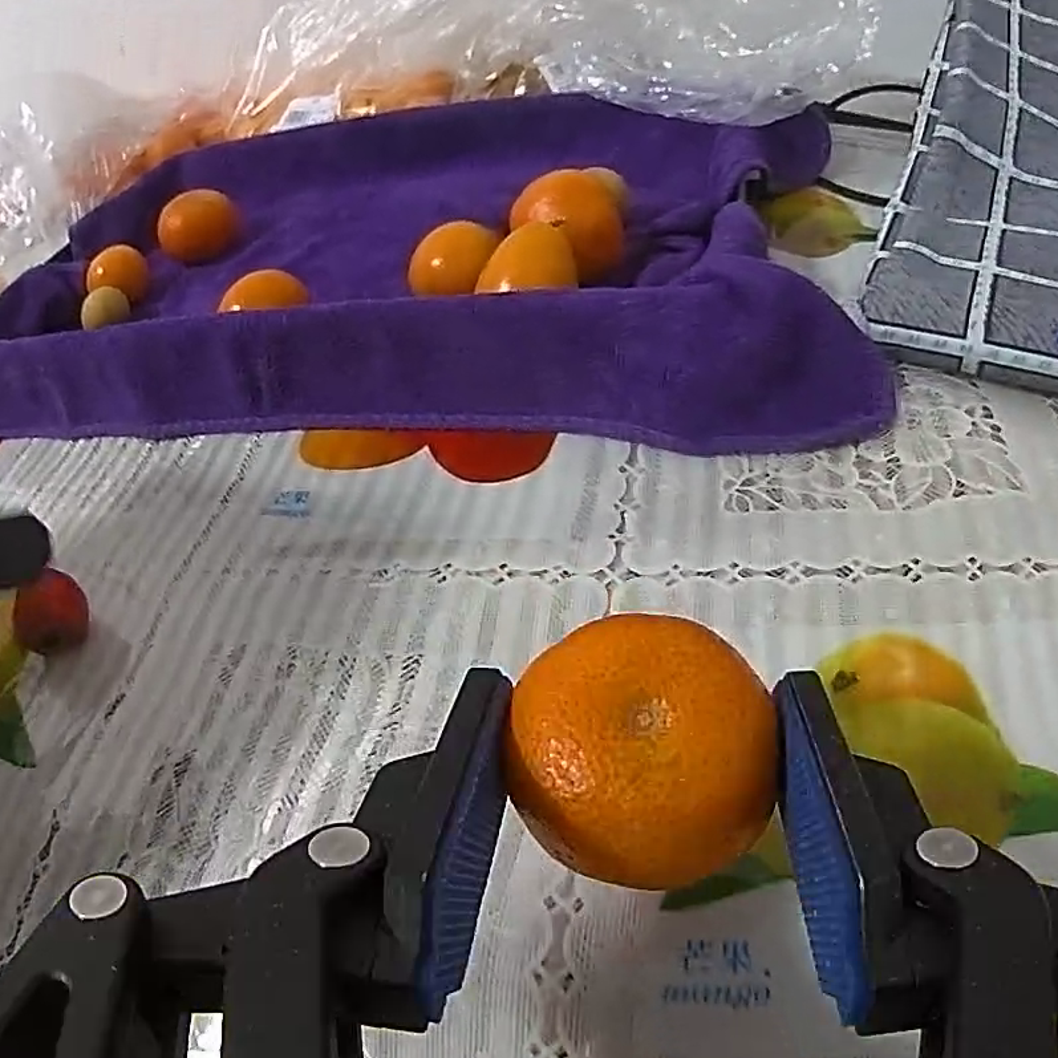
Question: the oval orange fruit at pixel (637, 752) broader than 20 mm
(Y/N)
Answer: Y

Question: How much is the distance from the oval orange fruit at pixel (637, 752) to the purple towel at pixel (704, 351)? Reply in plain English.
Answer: The segment joining the oval orange fruit at pixel (637, 752) and the purple towel at pixel (704, 351) has a length of 128 mm.

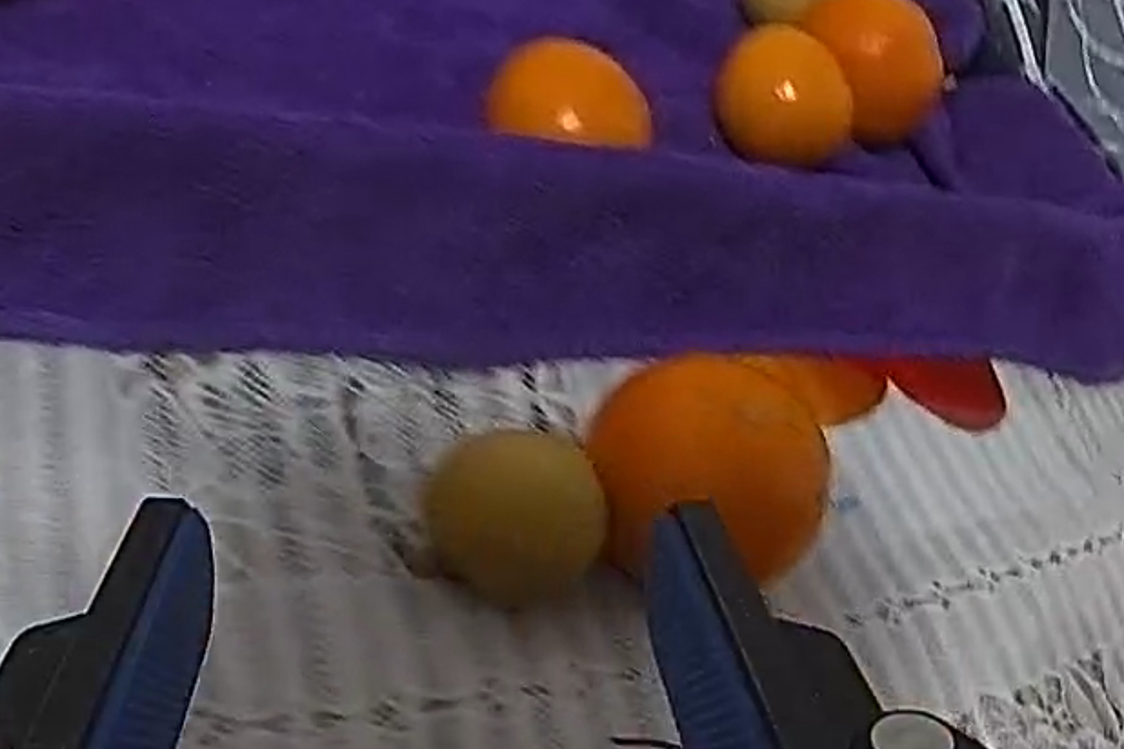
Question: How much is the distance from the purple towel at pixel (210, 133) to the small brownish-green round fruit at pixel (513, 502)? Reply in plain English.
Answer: The segment joining the purple towel at pixel (210, 133) and the small brownish-green round fruit at pixel (513, 502) has a length of 66 mm.

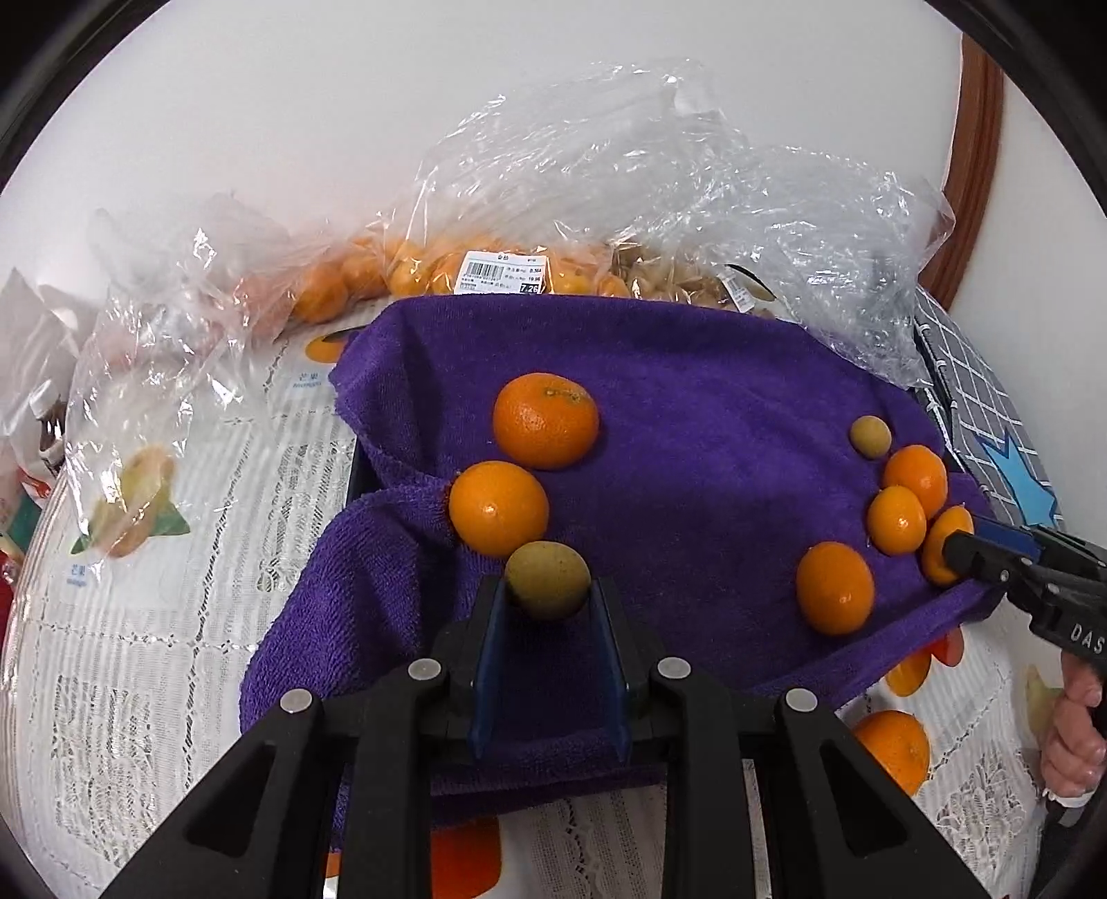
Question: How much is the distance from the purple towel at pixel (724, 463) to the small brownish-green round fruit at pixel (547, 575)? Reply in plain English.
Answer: The segment joining the purple towel at pixel (724, 463) and the small brownish-green round fruit at pixel (547, 575) has a length of 115 mm.

